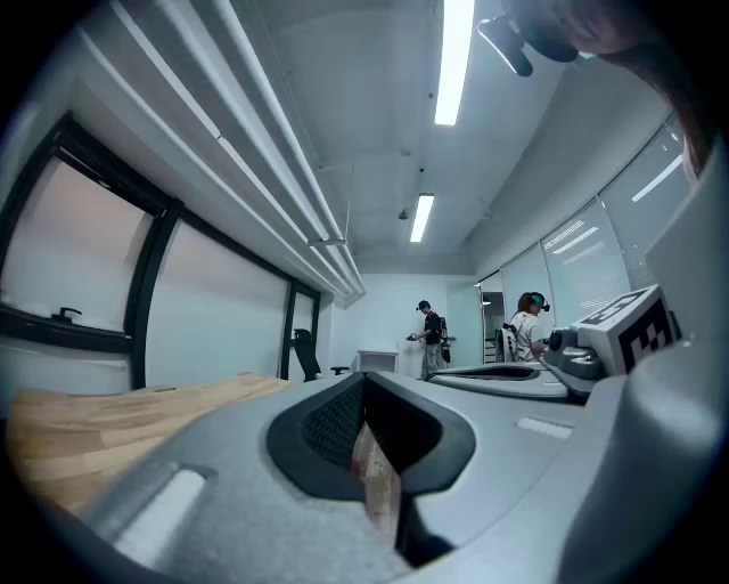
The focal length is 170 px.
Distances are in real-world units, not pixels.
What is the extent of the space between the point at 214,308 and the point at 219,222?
0.674 meters

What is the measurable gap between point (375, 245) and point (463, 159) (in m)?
2.720

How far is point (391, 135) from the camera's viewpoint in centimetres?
163.2

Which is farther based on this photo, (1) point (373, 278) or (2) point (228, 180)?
(1) point (373, 278)

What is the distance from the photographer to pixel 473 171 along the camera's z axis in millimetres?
2054

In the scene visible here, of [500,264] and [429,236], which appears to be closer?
[500,264]

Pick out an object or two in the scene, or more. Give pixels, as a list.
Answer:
- tabletop (103, 416)

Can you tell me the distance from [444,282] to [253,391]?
13.513 ft

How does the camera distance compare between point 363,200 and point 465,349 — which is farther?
point 465,349

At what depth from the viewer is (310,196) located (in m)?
1.074

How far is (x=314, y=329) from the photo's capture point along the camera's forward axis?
9.759ft

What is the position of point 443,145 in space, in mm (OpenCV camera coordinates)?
(1034, -1887, 1739)

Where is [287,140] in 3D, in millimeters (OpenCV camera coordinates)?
(-389, -753, 665)

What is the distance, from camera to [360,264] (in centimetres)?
425.3

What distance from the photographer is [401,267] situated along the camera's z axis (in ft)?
13.551

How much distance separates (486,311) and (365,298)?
3094 mm

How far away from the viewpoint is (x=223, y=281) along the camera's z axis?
1225 mm

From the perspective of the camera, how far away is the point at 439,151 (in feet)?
6.018
